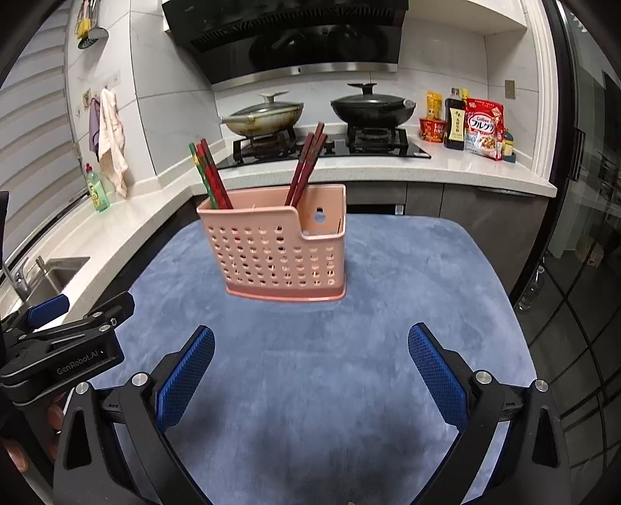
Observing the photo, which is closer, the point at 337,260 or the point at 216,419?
the point at 216,419

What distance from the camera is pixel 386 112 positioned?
64.7cm

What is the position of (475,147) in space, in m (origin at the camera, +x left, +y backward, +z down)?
(-0.665, -0.731, -0.465)

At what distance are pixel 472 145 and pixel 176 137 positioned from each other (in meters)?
1.19

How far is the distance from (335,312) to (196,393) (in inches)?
8.23

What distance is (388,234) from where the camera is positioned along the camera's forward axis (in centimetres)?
45.0

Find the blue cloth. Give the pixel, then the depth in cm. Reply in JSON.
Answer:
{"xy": [349, 350], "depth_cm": 27.1}

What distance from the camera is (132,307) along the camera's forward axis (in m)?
0.14

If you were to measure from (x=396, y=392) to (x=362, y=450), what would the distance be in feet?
0.24

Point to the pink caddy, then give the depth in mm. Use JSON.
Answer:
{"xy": [280, 248], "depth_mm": 292}

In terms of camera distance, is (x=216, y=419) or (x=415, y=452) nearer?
(x=415, y=452)

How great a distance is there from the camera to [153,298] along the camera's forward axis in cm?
36.3

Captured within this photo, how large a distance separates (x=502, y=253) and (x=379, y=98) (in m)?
0.73

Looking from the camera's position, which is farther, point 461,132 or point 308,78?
point 308,78

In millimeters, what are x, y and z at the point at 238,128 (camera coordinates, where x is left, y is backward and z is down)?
(268, -750, -481)

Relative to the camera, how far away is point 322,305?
0.33 metres

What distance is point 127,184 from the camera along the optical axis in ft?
2.27

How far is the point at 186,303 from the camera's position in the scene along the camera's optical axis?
34.9 cm

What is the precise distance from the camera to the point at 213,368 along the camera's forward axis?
26.0 cm
